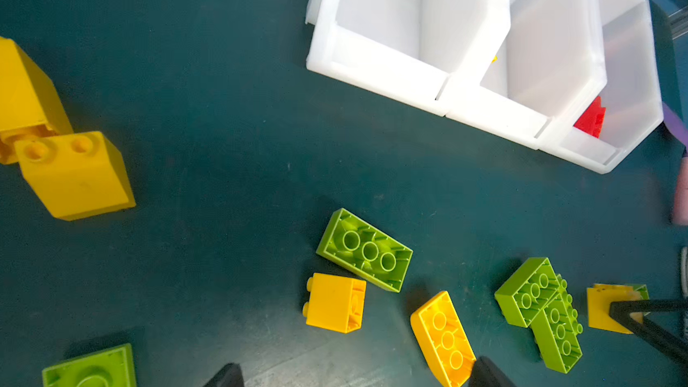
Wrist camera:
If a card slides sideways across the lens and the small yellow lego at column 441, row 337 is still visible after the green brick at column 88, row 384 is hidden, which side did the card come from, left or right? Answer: Left.
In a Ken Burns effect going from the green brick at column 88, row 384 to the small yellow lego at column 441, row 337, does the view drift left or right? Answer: Right.
